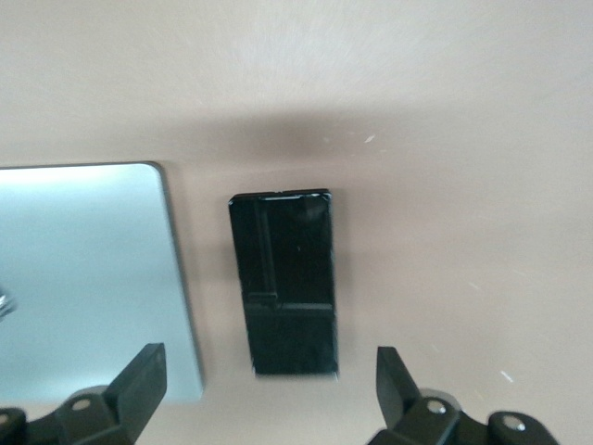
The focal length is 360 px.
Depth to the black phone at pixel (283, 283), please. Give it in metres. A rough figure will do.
0.26 metres

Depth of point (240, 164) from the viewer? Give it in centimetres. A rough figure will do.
24 centimetres

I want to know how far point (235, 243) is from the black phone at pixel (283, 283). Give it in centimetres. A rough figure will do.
5 centimetres

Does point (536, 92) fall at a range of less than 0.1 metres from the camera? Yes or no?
no

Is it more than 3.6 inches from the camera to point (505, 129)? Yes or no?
yes

